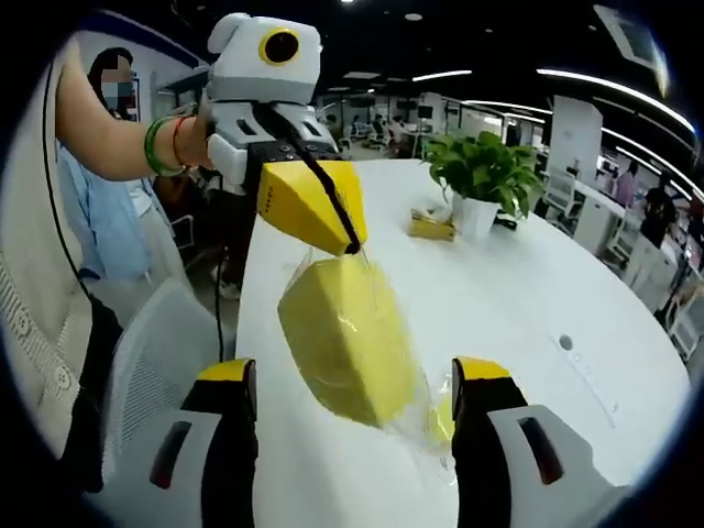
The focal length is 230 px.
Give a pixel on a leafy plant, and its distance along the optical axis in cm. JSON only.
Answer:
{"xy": [482, 165], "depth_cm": 49.7}

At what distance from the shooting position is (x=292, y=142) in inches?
4.52

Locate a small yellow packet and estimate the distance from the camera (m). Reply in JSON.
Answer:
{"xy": [430, 226], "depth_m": 0.618}

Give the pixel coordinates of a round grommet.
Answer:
[567,343]

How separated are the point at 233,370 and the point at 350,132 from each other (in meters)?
6.046

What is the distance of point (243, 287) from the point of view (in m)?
0.483

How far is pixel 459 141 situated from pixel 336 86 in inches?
225.52

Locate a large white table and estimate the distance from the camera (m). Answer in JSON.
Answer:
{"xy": [529, 287], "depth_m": 0.451}

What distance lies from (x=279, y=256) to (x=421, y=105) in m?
5.730

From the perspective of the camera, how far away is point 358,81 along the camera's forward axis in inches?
176.85

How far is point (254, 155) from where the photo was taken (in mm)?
93

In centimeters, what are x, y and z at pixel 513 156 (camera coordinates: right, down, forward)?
(42.4, -27.6, 46.7)

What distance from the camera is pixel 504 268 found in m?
0.518

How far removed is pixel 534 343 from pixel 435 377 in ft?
0.728

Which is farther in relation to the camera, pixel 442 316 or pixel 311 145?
pixel 442 316

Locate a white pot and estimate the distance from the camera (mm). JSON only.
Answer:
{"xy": [477, 217], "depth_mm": 593}

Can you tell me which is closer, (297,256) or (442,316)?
(442,316)

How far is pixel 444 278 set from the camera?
499mm

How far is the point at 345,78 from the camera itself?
4.437 m

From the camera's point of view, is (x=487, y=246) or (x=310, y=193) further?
(x=487, y=246)

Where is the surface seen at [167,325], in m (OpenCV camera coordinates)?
(-0.257, 0.090, 0.236)

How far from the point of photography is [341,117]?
5.047 meters
